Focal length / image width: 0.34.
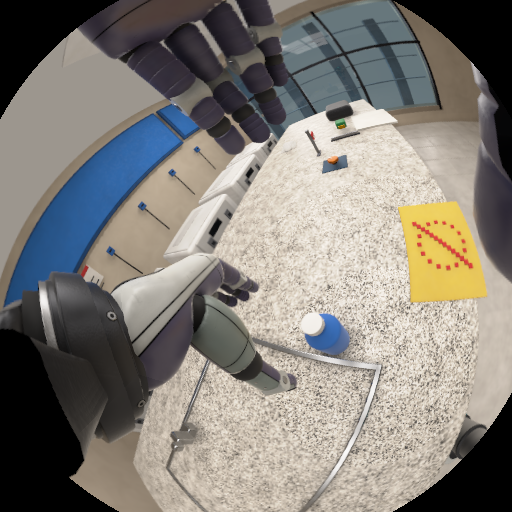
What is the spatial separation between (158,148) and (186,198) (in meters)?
1.125

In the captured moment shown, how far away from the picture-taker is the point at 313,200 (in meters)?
0.839

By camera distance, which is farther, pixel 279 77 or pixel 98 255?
pixel 98 255

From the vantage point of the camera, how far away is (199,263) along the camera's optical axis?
0.336ft

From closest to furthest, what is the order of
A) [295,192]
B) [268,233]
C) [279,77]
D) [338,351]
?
[279,77], [338,351], [268,233], [295,192]

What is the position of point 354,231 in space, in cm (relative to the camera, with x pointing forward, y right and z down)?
(58.7, 37.4, -9.3)

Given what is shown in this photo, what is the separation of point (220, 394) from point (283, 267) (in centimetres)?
57.9

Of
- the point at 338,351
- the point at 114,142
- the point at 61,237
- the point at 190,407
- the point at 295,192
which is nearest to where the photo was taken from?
the point at 338,351

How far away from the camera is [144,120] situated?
2.060m

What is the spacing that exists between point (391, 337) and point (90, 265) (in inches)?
119.17

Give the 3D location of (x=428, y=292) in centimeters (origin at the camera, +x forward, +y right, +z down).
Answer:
(30.6, 47.5, 10.0)

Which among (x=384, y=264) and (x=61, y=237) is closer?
(x=384, y=264)

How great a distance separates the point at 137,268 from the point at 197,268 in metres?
2.818

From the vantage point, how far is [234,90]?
0.209 feet

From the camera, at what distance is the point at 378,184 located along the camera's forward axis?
619 mm

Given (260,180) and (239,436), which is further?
(260,180)

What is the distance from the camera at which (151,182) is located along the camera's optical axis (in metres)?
2.436

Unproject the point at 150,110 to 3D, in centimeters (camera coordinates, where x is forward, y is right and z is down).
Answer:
(219.5, -213.7, -294.7)

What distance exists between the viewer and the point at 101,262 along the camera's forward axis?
71.86 inches

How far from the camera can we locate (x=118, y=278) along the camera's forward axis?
201.6 centimetres

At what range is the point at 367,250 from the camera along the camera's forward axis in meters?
0.513

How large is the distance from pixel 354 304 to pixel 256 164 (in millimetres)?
2012

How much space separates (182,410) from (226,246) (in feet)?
3.211
